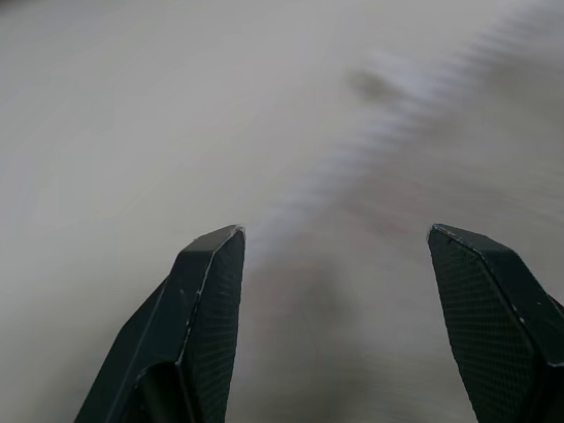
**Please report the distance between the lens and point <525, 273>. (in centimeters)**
6.8

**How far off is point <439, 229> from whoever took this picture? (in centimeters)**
9.5

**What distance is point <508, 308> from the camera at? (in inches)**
2.5

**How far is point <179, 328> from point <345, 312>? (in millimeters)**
76

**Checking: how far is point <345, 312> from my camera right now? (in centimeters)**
12.8

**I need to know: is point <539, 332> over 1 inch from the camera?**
Yes.

